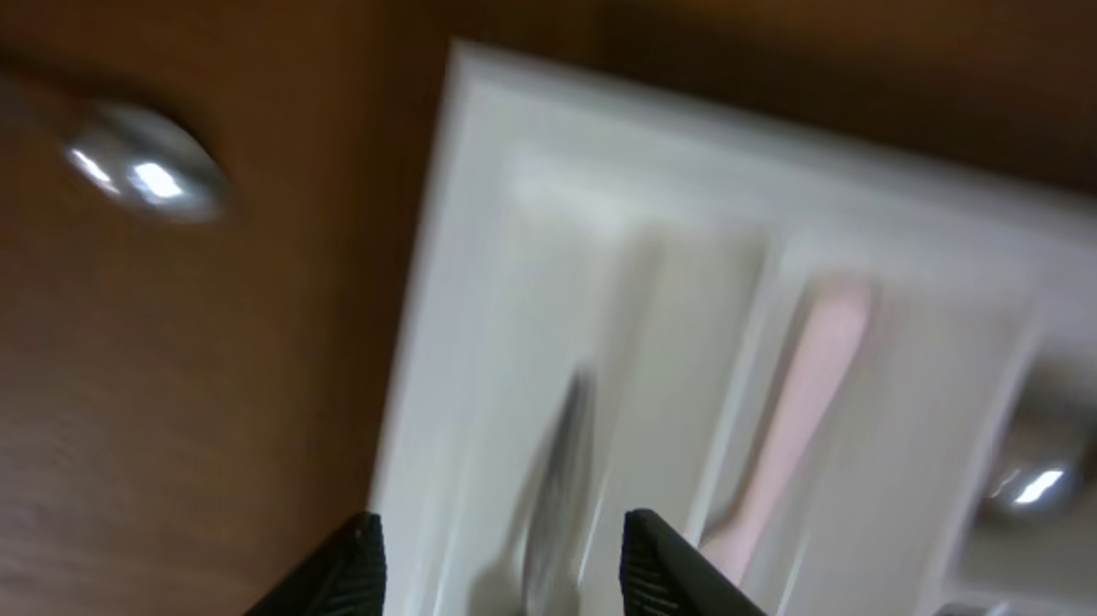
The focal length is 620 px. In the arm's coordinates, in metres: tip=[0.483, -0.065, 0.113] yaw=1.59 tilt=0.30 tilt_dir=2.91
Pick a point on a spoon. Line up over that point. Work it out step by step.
Spoon: at (132, 151)
Spot straight below the gripper: (478, 368)
Offset right in the image ≈ -0.110 m
Offset up in the image ≈ 0.070 m
Image right, in the arm's axes = (cos(yaw), sin(yaw)) = (cos(1.59), sin(1.59)) = (-0.019, 1.000)
Image up, in the arm's axes = (-sin(yaw), cos(yaw)) = (-1.000, -0.019)
Move = offset right * image right + offset up * image up = -0.110 * (-0.019, 1.000) + 0.070 * (-1.000, -0.019) = (-0.068, -0.111) m
Goal = tip + move = (0.483, -0.065) + (-0.068, -0.111) = (0.415, -0.176) m
Distance to move = sqrt((-0.068)^2 + (-0.111)^2) = 0.130 m
Lined up before the move (within 0.02 m)? 0.130 >= 0.02, so no
